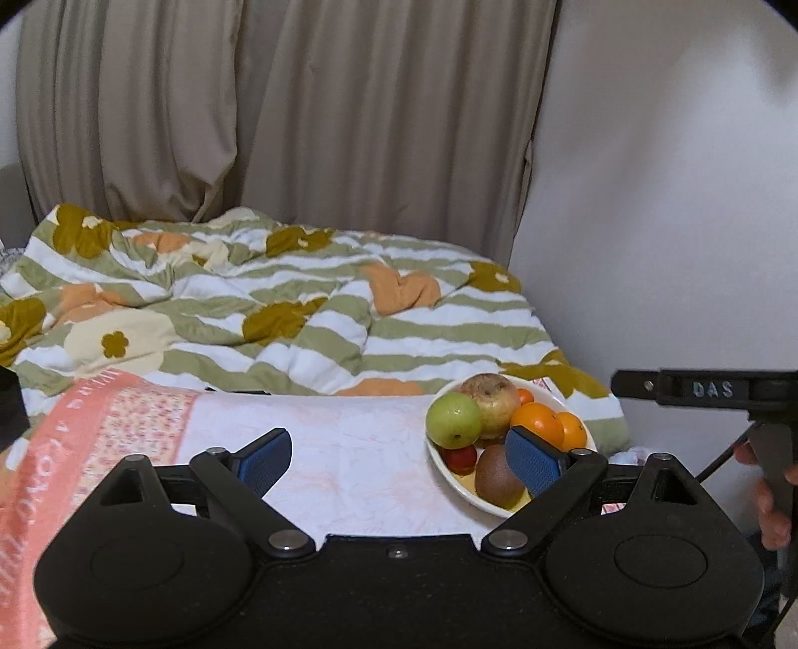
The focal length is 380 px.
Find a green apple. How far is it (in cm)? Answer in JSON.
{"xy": [454, 420], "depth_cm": 33.1}
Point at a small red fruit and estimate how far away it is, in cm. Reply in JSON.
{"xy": [462, 458], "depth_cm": 35.0}
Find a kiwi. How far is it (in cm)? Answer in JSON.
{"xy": [497, 475], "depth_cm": 32.6}
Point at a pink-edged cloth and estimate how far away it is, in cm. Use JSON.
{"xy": [324, 450], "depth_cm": 36.2}
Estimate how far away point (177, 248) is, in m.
0.935
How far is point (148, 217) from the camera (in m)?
1.114
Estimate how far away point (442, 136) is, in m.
1.221
